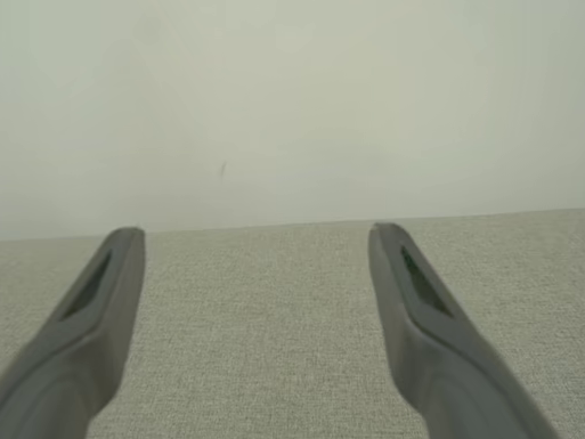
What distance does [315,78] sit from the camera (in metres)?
0.62

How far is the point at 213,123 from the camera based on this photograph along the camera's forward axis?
2.127 feet

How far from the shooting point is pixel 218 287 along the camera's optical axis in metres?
0.40

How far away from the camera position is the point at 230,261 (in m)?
0.43

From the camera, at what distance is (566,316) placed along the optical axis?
1.090ft

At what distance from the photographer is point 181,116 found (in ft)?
2.13

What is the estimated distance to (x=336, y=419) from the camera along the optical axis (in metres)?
0.27

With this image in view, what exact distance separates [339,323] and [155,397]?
0.12 meters

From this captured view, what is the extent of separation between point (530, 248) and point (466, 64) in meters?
0.26

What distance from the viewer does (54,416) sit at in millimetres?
71

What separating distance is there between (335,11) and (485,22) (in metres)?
0.15

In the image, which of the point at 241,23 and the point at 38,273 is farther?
the point at 241,23

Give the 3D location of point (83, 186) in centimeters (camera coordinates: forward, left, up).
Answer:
(69.4, 26.2, 4.2)

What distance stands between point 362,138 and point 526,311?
34.1 centimetres

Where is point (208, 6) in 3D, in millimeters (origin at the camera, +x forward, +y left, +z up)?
(601, 91, 230)

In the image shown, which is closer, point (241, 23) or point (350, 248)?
point (350, 248)

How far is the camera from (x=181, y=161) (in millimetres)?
669

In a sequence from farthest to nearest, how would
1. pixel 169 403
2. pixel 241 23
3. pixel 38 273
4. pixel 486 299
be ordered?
pixel 241 23, pixel 38 273, pixel 486 299, pixel 169 403

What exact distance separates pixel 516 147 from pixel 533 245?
0.24m

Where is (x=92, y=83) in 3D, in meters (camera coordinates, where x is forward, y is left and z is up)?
(0.643, 0.232, 0.158)

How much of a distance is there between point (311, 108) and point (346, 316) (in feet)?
1.11

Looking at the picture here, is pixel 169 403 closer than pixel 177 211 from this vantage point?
Yes

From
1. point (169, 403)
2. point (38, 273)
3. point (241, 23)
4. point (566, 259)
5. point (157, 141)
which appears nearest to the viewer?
point (169, 403)
